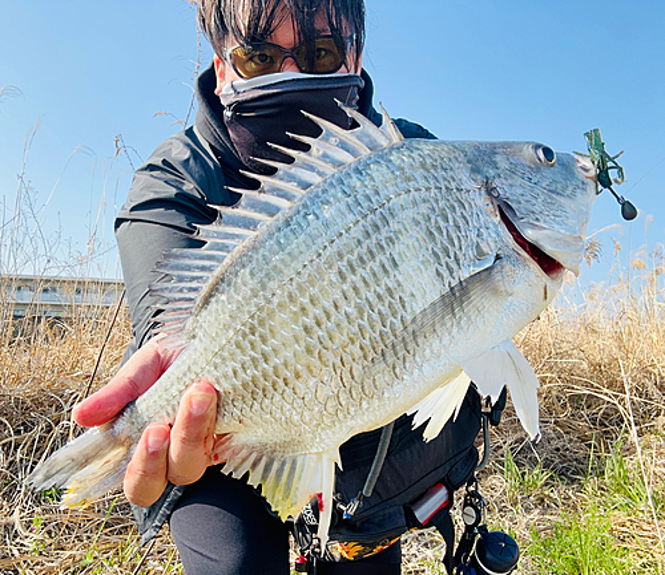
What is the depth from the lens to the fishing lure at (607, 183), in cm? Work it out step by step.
Opposite edges: (590, 130), (632, 220)
Physical span across the line of sight ≈ 7.5 cm
Span in pixels = √((632 − 590)² + (220 − 130)²) = 99 px
Focal length ≈ 450 px
Depth = focal length × physical span / span in pixels = 450 × 7.5 / 99 = 34.1 cm
